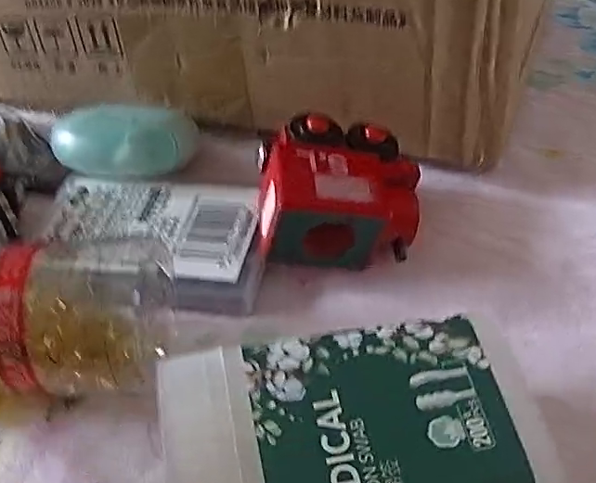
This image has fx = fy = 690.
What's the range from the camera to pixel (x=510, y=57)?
approximately 21.8 cm
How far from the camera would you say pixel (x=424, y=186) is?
approximately 25.7 cm
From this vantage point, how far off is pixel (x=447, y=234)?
approximately 23.9 cm
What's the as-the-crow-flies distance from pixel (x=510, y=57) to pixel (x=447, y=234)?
approximately 6.6 cm
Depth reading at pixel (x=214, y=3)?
approximately 24.4 cm
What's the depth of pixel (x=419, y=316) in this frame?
approximately 21.4 cm
